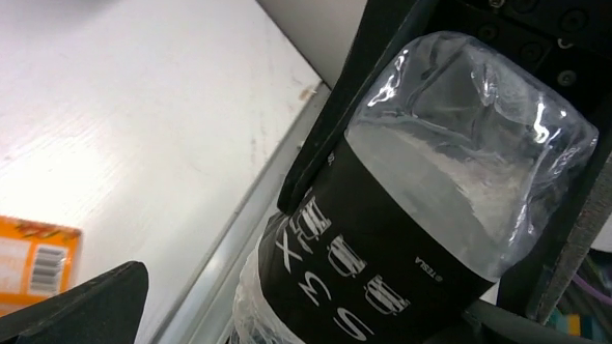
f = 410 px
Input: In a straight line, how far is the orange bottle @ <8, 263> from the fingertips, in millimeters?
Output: 214 millimeters
